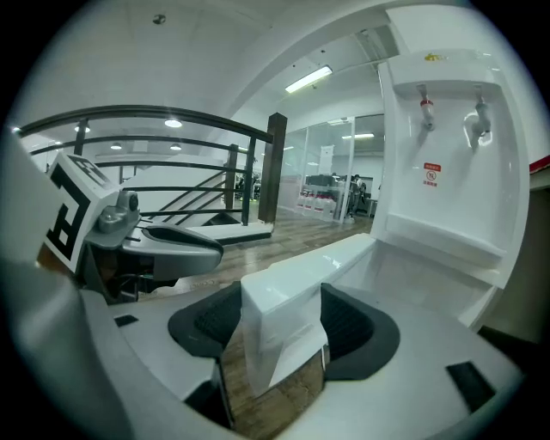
**Question:** Measured from the camera, is pixel x=332, y=118 farther than pixel x=294, y=248?
[A] No [B] Yes
**Answer:** [B]

**Question:** How far into the scene is pixel x=345, y=176, counting from the camera?
[A] 147 cm [B] 257 cm [C] 84 cm
**Answer:** [B]

**Question:** please estimate depth for pixel x=158, y=228
[A] 23 cm [B] 12 cm
**Answer:** [B]

**Question:** Estimate the distance between the camera and pixel x=296, y=228.
[A] 1894 cm [B] 181 cm [C] 395 cm [D] 865 cm
**Answer:** [B]

**Question:** How far does the camera sit from pixel x=365, y=158?
[A] 474 cm [B] 934 cm
**Answer:** [A]

**Question:** What's the 3D distance pixel x=345, y=176 to pixel x=332, y=118?
[A] 41 cm [B] 154 cm [C] 297 cm [D] 80 cm
**Answer:** [B]

**Question:** Looking at this photo, what's the depth of pixel x=360, y=165?
[A] 327 cm [B] 761 cm [C] 499 cm
**Answer:** [C]

